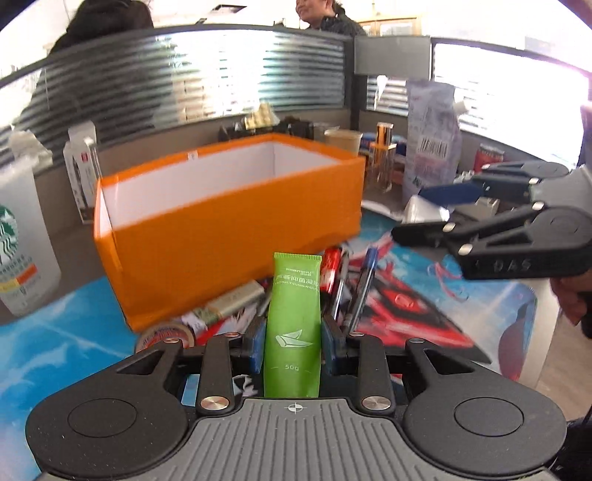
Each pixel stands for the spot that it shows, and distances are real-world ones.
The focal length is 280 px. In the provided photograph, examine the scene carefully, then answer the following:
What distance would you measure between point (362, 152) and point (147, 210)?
44.8cm

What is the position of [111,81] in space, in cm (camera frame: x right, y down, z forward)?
(-34.5, -32.5, 34.8)

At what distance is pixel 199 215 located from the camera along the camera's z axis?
0.207m

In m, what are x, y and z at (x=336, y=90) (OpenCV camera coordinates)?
(0.108, -0.460, 0.662)

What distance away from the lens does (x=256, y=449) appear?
0.046 metres

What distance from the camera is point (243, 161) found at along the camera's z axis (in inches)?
16.33

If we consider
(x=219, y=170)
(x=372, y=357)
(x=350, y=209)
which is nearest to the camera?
(x=372, y=357)

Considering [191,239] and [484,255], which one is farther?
[191,239]

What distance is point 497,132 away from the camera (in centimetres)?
42.4

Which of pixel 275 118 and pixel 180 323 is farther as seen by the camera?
pixel 275 118

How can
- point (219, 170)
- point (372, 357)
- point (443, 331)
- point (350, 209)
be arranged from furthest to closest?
1. point (219, 170)
2. point (350, 209)
3. point (443, 331)
4. point (372, 357)

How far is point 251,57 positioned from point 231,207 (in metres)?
0.484

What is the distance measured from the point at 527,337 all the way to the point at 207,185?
1.517 feet

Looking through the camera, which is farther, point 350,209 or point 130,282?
point 350,209

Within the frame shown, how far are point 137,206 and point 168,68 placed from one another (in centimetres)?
30.4

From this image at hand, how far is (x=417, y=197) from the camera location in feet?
0.727

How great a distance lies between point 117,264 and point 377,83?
74.2 centimetres

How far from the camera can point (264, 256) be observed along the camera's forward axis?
268mm

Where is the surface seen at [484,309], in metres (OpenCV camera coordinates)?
(0.197, 0.056, 0.239)

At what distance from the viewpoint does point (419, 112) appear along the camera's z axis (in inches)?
14.00

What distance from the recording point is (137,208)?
34.1 cm

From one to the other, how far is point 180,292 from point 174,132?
0.401 m

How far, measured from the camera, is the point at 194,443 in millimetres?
45
